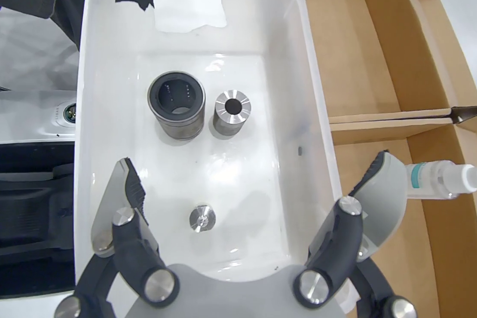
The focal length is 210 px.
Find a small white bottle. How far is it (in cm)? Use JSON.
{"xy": [443, 179], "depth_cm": 18.9}
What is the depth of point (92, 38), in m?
0.162
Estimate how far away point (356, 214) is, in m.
0.080
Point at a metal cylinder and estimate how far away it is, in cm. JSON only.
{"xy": [175, 96], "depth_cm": 22.3}
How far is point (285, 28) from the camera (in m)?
0.232
